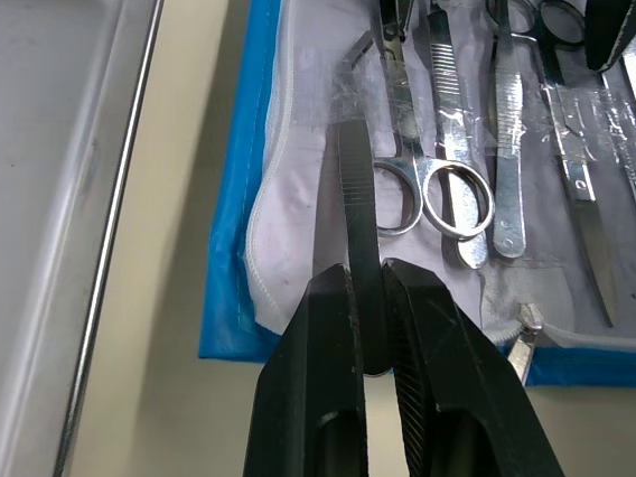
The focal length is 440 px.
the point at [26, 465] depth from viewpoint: 10.5 centimetres
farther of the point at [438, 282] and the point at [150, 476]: The point at [150, 476]
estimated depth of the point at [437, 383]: 6.2 centimetres
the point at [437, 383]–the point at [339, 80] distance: 12.0 centimetres
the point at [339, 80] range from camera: 15.4 centimetres
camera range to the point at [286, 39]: 15.9 centimetres
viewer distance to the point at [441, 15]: 16.6 centimetres
